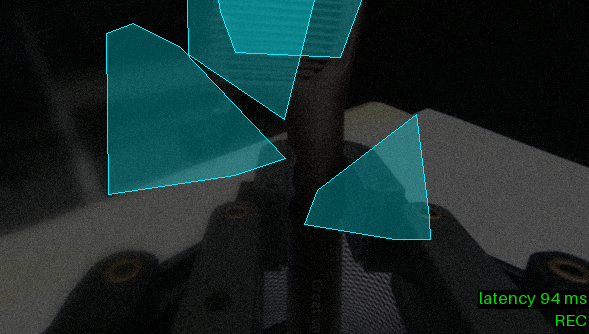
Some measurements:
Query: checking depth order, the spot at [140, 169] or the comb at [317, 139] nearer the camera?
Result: comb at [317, 139]
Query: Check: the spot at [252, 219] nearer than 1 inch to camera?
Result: No.
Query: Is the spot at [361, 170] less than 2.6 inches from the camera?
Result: No.
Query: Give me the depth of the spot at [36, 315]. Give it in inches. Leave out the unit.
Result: 7.4
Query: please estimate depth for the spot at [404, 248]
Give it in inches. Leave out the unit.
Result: 2.9
